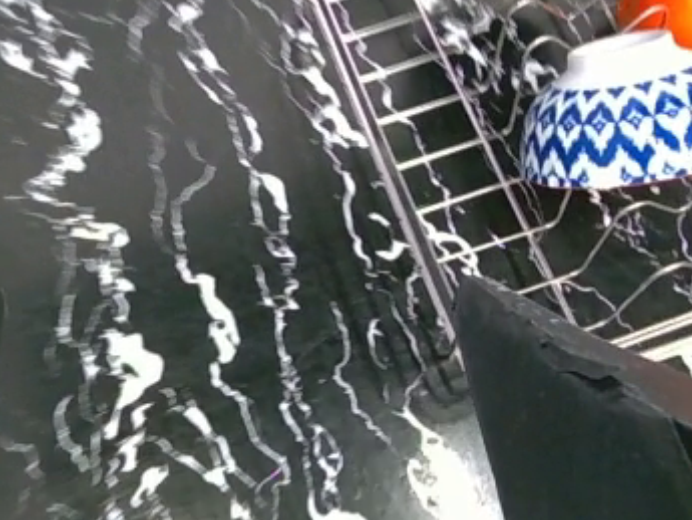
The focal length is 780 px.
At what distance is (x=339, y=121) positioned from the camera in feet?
1.60

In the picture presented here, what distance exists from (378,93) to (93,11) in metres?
0.20

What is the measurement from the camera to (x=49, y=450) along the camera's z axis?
415 millimetres

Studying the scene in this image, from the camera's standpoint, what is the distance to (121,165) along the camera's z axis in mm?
465

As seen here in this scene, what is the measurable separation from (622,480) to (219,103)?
425mm

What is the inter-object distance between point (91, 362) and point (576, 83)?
296 millimetres

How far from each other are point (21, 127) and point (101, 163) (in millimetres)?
59

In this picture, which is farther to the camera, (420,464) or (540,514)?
(420,464)

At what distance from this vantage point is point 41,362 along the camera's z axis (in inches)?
16.83

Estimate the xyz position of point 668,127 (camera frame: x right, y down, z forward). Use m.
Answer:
(0.144, -0.060, 0.368)

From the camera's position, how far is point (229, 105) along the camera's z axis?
0.48 metres

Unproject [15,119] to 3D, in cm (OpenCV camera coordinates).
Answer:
(-20.9, -8.8, 46.8)

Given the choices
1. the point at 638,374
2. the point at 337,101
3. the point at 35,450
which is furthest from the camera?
the point at 337,101

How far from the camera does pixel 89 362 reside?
43.0 centimetres

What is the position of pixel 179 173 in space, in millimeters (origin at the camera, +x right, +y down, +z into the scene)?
(-102, -53, 468)

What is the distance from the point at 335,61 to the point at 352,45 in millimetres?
16

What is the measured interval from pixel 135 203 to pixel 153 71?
0.302 feet

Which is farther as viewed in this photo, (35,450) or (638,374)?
(35,450)

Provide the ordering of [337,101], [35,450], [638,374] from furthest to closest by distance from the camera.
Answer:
[337,101], [35,450], [638,374]

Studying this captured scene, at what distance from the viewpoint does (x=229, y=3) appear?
506mm

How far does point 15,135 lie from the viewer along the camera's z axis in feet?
1.52

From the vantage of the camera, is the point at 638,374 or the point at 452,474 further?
the point at 452,474

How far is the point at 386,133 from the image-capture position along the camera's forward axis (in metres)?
0.49
